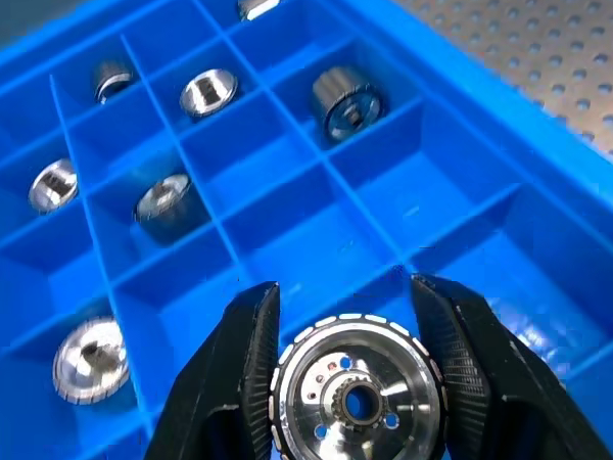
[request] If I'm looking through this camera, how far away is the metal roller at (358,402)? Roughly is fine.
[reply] 0.09 m
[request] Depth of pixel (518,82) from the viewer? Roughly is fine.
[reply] 0.21 m
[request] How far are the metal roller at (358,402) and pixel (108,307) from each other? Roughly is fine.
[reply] 0.14 m
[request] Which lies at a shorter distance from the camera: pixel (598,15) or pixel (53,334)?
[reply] pixel (53,334)
